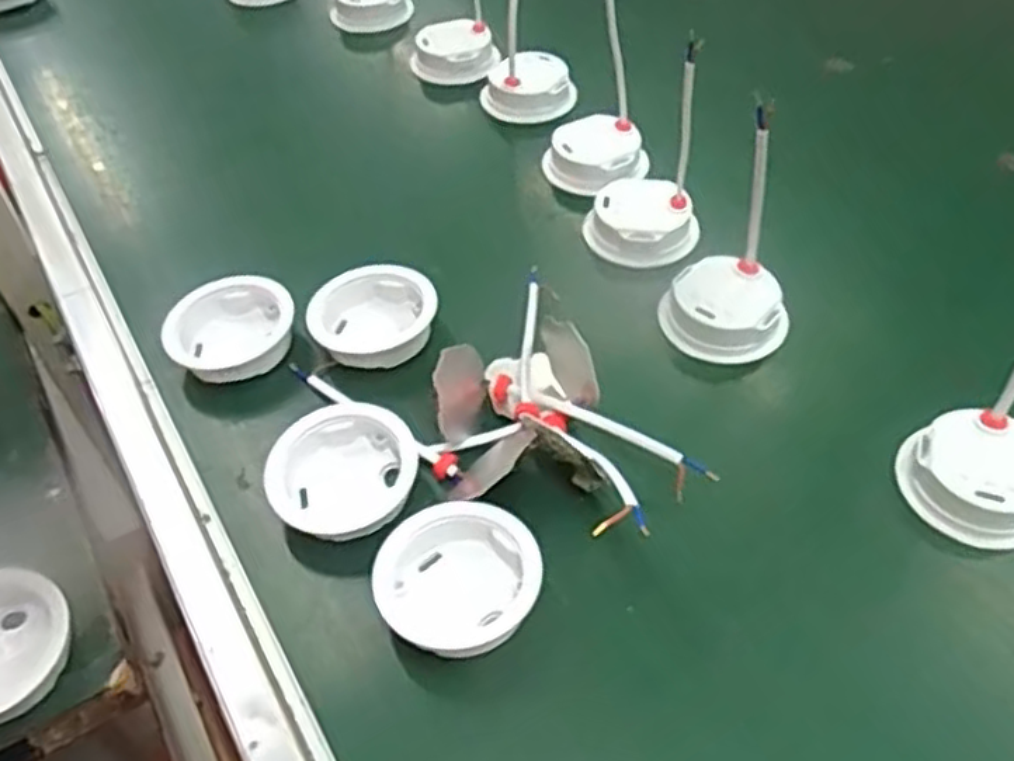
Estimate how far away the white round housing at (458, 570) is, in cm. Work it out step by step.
Edges: (370, 579), (543, 579)
Real span ≈ 7.8 cm
Span in pixels = 543 - 370 = 173 px
Focal length ≈ 900 px
Distance from the camera = focal length × real span / span in pixels = 900 × 7.8 / 173 = 40.6 cm
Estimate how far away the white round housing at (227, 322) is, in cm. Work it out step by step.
Edges: (160, 330), (293, 330)
Real span ≈ 7.7 cm
Span in pixels = 293 - 160 = 133 px
Distance from the camera = focal length × real span / span in pixels = 900 × 7.7 / 133 = 52.1 cm
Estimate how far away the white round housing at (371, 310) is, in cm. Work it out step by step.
Edges: (304, 315), (436, 315)
Real span ≈ 7.7 cm
Span in pixels = 436 - 304 = 132 px
Distance from the camera = focal length × real span / span in pixels = 900 × 7.7 / 132 = 52.5 cm
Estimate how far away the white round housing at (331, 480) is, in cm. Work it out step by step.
Edges: (262, 471), (418, 471)
Real span ≈ 7.8 cm
Span in pixels = 418 - 262 = 156 px
Distance from the camera = focal length × real span / span in pixels = 900 × 7.8 / 156 = 45.0 cm
